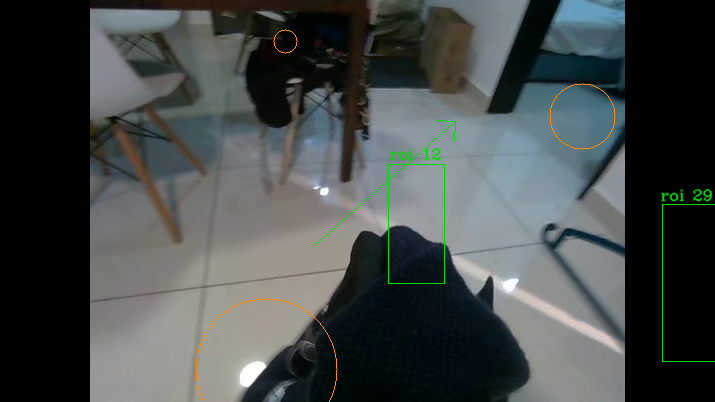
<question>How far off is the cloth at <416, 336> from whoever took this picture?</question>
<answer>7.2 centimetres</answer>
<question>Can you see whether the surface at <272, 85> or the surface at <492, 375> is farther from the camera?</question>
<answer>the surface at <272, 85></answer>
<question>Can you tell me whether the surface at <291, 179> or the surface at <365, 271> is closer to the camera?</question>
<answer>the surface at <365, 271></answer>
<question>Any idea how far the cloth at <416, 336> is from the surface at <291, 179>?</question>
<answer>124.0 centimetres</answer>
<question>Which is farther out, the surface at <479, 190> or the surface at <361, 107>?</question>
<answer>the surface at <479, 190></answer>
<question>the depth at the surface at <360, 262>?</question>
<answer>10.3 centimetres</answer>
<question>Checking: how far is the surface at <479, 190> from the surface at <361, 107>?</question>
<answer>58.5 centimetres</answer>
